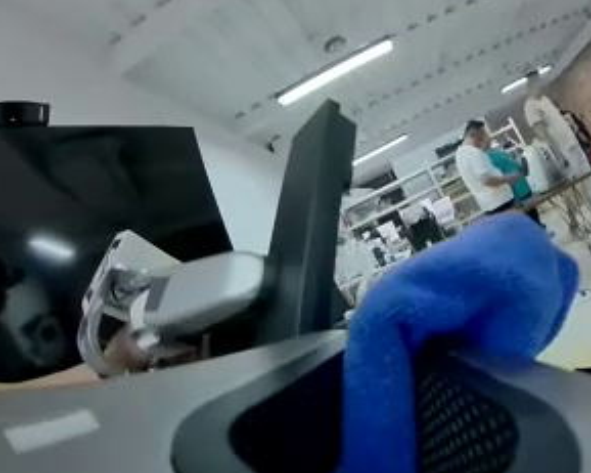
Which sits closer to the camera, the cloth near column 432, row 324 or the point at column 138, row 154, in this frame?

The cloth near column 432, row 324 is the nearer one.

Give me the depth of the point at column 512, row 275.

0.08 m from the camera.

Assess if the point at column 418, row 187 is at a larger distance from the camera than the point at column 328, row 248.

Yes.

